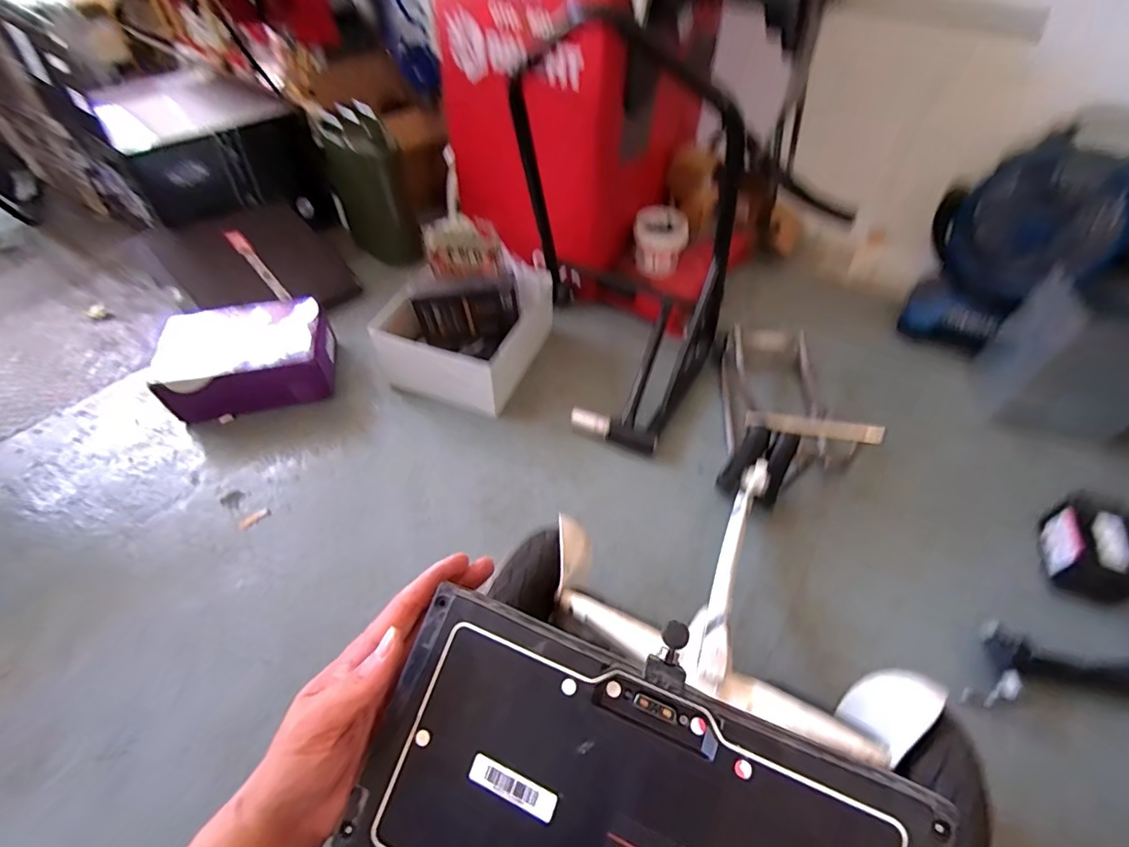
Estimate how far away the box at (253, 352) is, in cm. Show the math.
Endpoints: (147, 374), (336, 345)
Physical size: about 42.6 cm
Apparent size = sqrt((336 - 147)^2 + (374 - 345)^2) = 191 px
Focal length: about 490 px
Depth = focal length * physical size / apparent size = 490 * 42.6 / 191 = 109.3 cm
